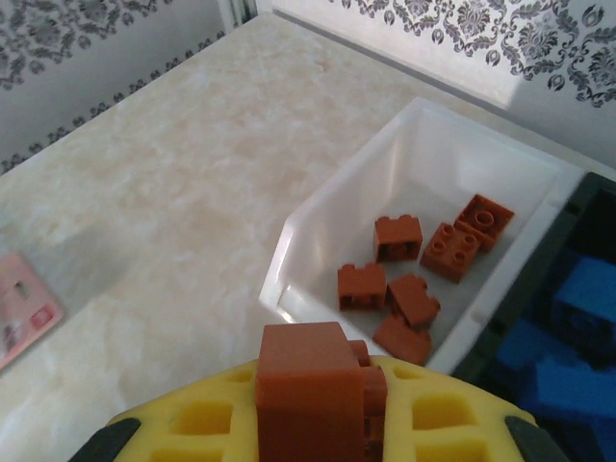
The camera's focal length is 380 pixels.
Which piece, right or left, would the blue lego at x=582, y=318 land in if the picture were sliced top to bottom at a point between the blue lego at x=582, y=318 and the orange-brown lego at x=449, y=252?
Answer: right
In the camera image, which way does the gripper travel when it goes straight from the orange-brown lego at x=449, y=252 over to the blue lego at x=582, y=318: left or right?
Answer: right
